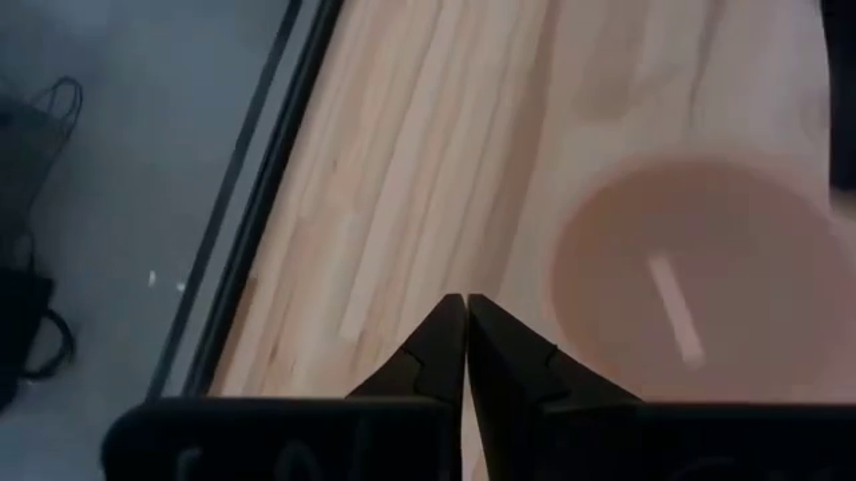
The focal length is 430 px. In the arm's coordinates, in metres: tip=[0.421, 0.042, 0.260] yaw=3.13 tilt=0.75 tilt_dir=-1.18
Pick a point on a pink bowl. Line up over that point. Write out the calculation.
Pink bowl: at (697, 297)
Spot straight below the gripper: (559, 369)
Offset right in the picture ~ 0.101 m
Offset up in the picture ~ 0.047 m
Picture right, in the arm's axes = (cos(yaw), sin(yaw)) = (cos(3.13), sin(3.13)) = (-1.000, 0.012)
Picture up, in the arm's axes = (-sin(yaw), cos(yaw)) = (-0.012, -1.000)
Move = offset right * picture right + offset up * picture up = 0.101 * (-1.000, 0.012) + 0.047 * (-0.012, -1.000) = (-0.102, -0.046) m
New position = tip + move = (0.421, 0.042) + (-0.102, -0.046) = (0.319, -0.004) m
Length of the move = sqrt((-0.102)**2 + (-0.046)**2) = 0.112 m
Lined up before the move (within 0.02 m)? 0.112 >= 0.02, so no
